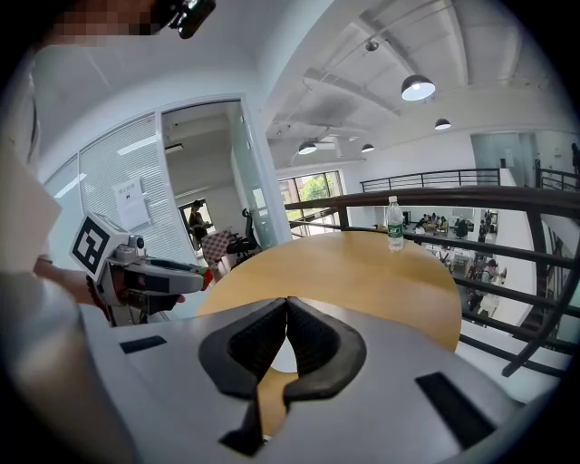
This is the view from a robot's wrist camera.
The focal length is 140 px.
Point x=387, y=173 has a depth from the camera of 5.01 meters.
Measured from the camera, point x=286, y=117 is 3.29 meters away.
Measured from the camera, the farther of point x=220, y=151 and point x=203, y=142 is point x=220, y=151.
